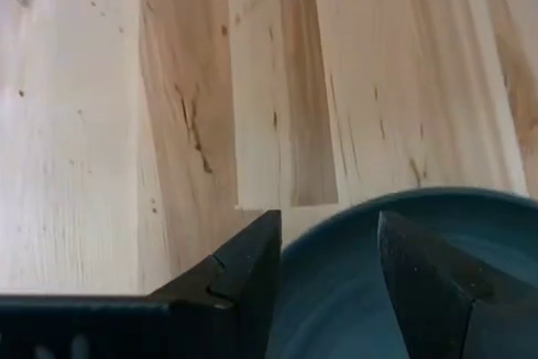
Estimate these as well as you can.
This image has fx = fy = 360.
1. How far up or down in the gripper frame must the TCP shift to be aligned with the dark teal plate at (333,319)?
2.1 in down
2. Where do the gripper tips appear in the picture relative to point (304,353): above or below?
above
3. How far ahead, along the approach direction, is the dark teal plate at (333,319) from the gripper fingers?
0.7 in
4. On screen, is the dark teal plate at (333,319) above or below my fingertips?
below
